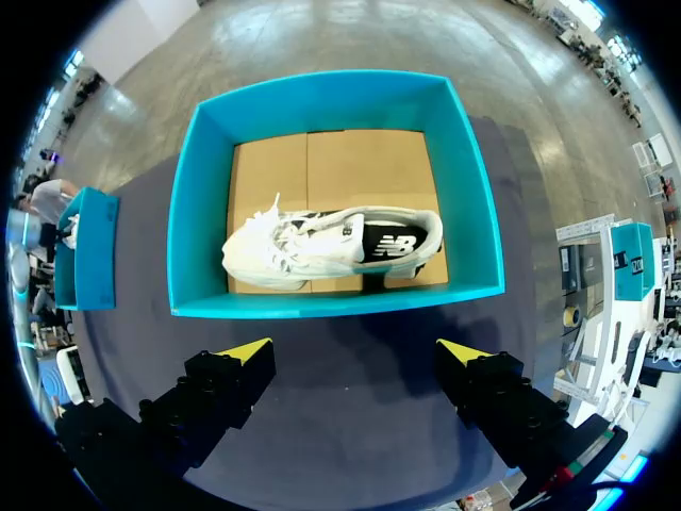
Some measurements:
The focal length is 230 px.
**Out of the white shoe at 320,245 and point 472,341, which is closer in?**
The white shoe at 320,245.

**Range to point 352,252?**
215 mm.

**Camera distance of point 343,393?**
319 mm.

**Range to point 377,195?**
337 mm.

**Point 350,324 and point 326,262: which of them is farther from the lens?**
Point 350,324.

